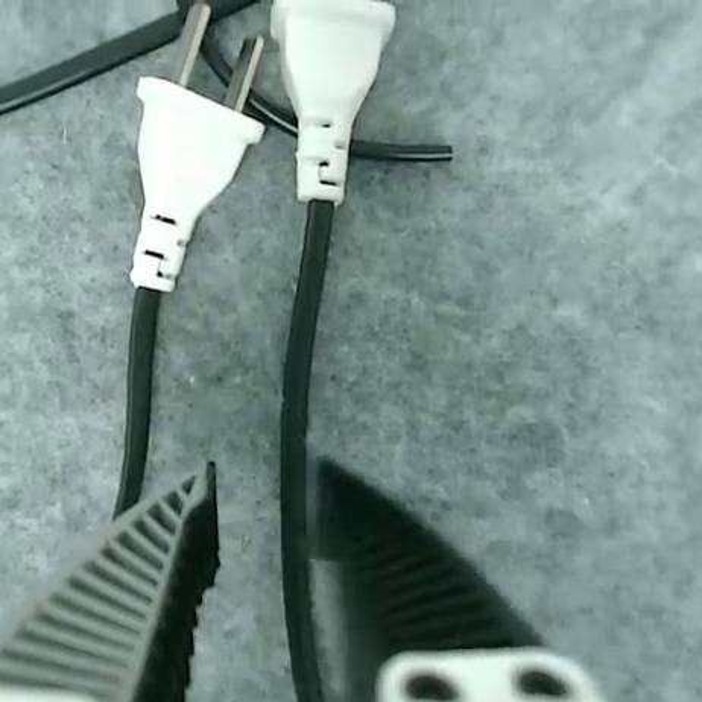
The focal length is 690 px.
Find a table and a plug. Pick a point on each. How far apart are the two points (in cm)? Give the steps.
Table: at (596, 395), depth: about 12.5 cm
Plug: at (189, 160), depth: about 11.3 cm
Offset in the image plane: about 8.2 cm
Depth offset = 12.5 - 11.3 = 1.2 cm
Total distance = sqrt(offset in the image plane^2 + depth offset^2) = sqrt(8.2^2 + 1.2^2) = 8.3 cm
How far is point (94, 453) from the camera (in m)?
0.123
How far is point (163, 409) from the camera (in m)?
0.123
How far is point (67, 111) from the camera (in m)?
0.119
